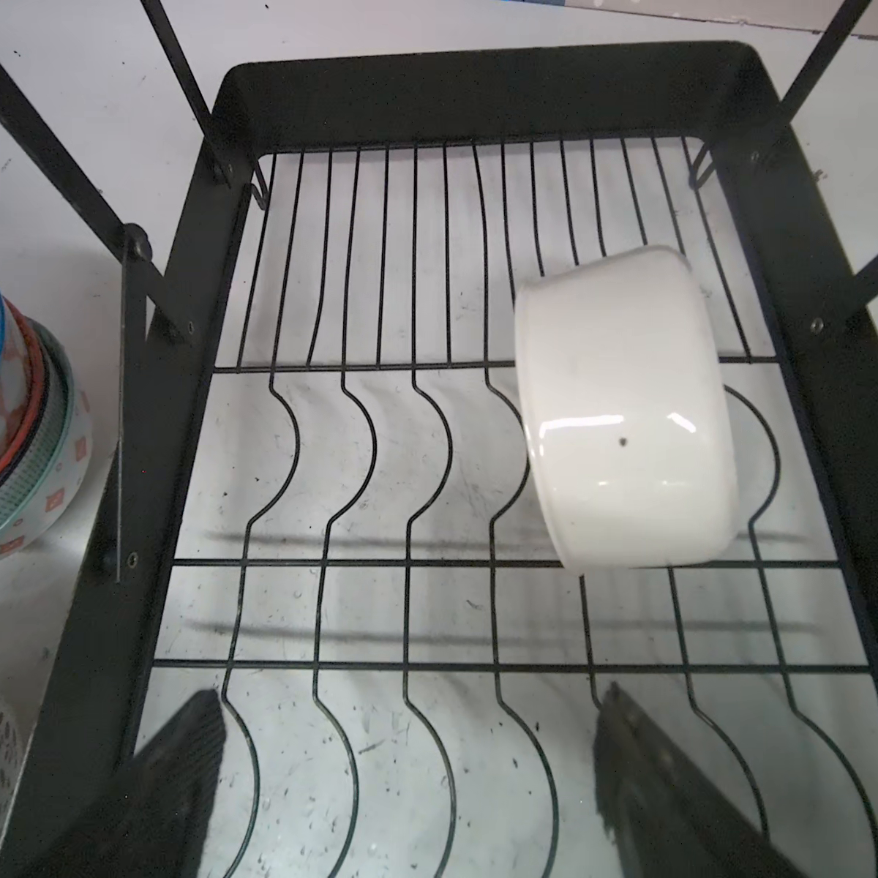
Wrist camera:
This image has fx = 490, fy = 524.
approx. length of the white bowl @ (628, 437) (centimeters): 9.2
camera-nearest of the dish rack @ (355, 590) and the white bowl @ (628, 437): white bowl
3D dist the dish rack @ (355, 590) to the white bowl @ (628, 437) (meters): 0.134
